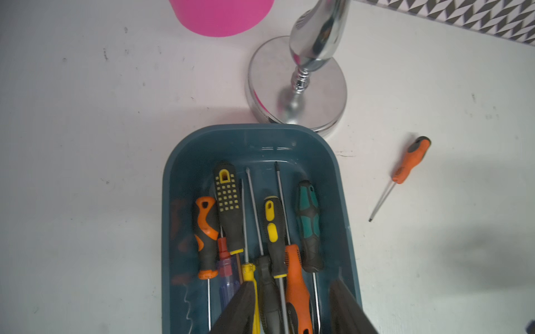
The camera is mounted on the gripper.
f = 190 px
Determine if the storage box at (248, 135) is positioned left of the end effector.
yes
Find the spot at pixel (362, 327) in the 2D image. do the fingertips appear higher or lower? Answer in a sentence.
The fingertips are higher in the 2D image.
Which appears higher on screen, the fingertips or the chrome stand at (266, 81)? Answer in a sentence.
The chrome stand at (266, 81) is higher in the image.
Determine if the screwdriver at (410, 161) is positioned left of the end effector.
no
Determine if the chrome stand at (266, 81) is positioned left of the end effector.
yes
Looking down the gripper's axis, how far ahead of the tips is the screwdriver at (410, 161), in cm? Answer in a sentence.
Along the tool axis, the screwdriver at (410, 161) sits beyond the tool tip by 20.2 centimetres.
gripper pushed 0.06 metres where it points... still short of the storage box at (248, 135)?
yes
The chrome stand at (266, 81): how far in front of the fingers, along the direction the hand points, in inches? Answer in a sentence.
Counting only the direction the gripper points, the chrome stand at (266, 81) is ahead of the jaw tips by 8.7 inches.
